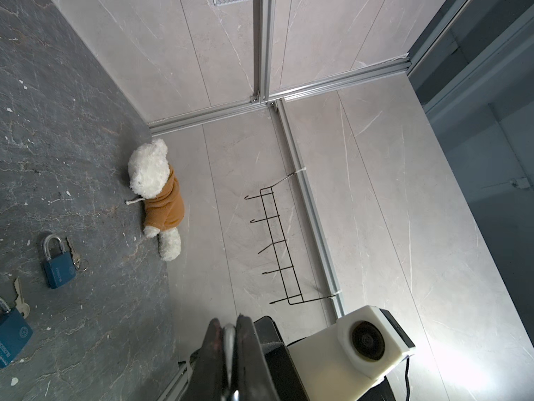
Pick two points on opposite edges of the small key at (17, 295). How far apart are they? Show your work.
Actual size ~ 3.9 cm
Opposite edges: (13, 283), (26, 317)
Size in pixels = sqrt((26 - 13)**2 + (317 - 283)**2) = 36 px
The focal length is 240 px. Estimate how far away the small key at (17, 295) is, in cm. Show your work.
Distance = focal length * actual size / size in pixels = 240 * 3.9 / 36 = 26.0 cm
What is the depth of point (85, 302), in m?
0.357
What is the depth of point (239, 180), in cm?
81.6
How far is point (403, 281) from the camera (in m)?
0.682
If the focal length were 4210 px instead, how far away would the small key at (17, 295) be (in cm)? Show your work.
Distance = focal length * actual size / size in pixels = 4210 * 3.9 / 36 = 456.1 cm
